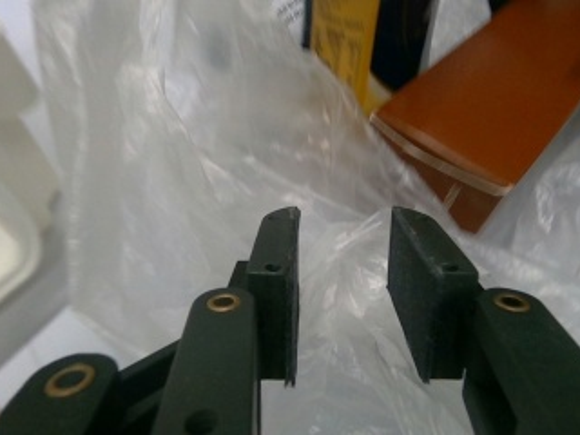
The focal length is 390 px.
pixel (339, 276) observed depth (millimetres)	132
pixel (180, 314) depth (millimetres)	130
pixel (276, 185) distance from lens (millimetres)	164
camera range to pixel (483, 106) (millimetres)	114
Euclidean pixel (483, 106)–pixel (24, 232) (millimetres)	149
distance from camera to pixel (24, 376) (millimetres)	135
